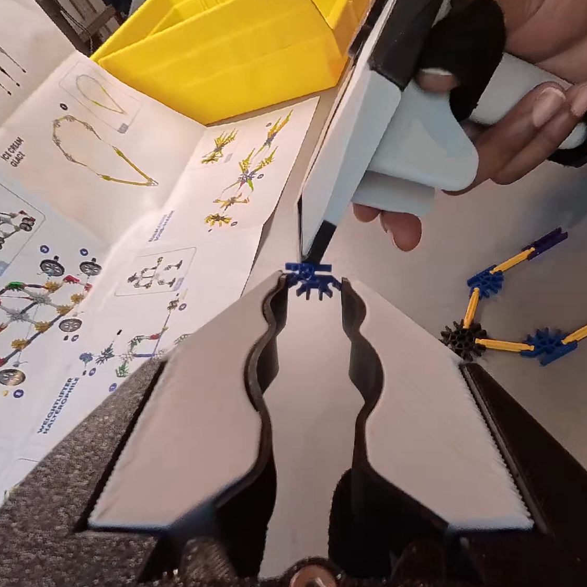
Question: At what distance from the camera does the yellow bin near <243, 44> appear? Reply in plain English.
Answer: Approximately 17 inches.

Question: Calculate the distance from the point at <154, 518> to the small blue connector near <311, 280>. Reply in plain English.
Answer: About 4 inches apart.

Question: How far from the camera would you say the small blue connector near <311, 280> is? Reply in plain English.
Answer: Somewhere near 6 inches.

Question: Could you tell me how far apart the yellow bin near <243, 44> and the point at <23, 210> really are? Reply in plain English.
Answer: They're about 10 inches apart.

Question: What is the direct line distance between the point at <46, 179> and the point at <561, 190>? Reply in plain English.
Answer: I get 16 inches.

